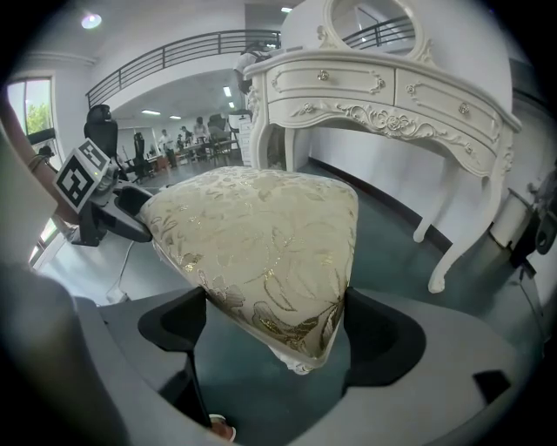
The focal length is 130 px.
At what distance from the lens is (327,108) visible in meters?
0.300

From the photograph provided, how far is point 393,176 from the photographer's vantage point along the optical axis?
2.853 feet

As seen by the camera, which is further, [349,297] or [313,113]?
[313,113]

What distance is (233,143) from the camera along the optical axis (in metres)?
2.430

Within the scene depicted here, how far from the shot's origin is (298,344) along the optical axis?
0.197 ft

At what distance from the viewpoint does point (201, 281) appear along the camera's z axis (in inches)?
3.25

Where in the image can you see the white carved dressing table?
(392, 97)

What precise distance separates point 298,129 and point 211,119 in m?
3.490

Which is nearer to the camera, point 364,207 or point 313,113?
point 313,113

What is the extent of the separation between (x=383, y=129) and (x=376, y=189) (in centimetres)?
103.9

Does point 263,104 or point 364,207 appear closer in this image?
point 263,104

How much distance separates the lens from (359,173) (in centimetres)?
123.5

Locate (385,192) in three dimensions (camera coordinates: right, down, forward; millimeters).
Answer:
(988, -290, 984)

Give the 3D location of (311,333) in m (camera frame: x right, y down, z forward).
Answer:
(0.019, 0.062, 0.061)

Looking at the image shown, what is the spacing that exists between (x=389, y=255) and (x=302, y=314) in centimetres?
84.2

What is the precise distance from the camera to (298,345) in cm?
6.0

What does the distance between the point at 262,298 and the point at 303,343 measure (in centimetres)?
3.7

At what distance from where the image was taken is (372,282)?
512 mm
